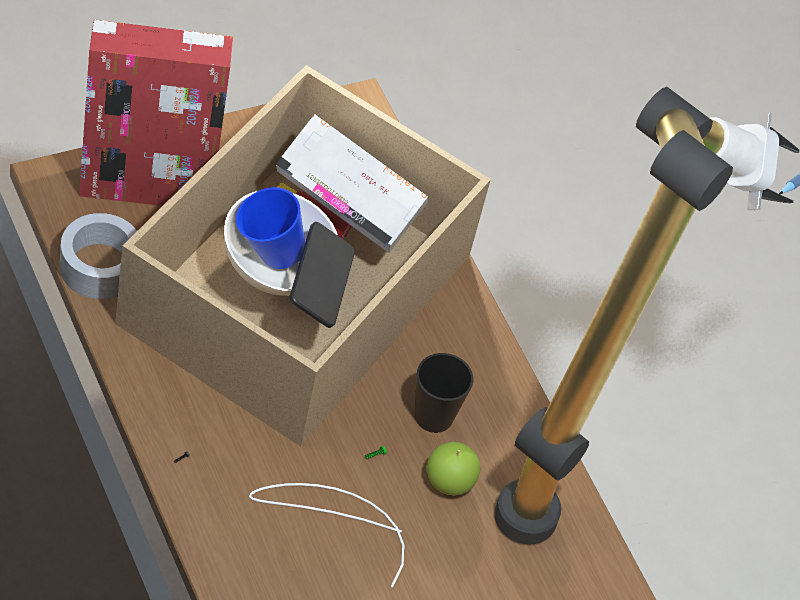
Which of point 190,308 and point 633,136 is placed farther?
point 633,136

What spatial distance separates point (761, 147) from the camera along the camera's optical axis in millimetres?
3063

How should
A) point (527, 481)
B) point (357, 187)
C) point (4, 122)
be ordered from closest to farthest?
point (527, 481)
point (357, 187)
point (4, 122)

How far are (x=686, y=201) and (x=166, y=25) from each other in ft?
6.46

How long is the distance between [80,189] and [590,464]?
1117 mm

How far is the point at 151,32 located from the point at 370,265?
0.45 meters

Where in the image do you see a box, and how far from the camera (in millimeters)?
[151,110], 3255 millimeters

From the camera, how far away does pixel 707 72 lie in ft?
15.31

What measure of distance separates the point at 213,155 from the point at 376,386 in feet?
1.23

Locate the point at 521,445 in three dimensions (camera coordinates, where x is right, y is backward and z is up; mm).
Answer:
(148, -3053, -177)

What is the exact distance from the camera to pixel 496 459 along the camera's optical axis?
3.25 m

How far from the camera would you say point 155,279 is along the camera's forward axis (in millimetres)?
3159

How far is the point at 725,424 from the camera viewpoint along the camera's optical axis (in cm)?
419.9

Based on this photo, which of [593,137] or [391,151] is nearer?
[391,151]

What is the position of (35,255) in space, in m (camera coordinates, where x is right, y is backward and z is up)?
(-0.609, -4.198, 0.074)

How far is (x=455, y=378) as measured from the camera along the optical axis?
3245 millimetres

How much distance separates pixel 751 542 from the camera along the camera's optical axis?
13.346ft

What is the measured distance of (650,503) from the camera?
4.08 m
